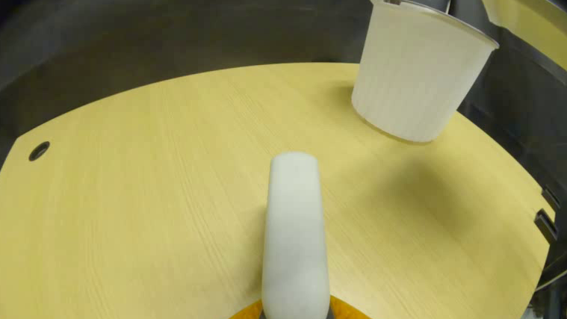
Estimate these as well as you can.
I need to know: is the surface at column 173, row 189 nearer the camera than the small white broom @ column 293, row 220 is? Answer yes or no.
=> no
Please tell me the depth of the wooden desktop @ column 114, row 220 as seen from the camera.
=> about 18.1cm
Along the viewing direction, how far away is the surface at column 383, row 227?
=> about 20.6cm
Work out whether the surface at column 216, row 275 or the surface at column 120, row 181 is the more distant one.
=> the surface at column 120, row 181
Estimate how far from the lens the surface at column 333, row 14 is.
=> about 41.4cm
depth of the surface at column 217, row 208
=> about 20.5cm
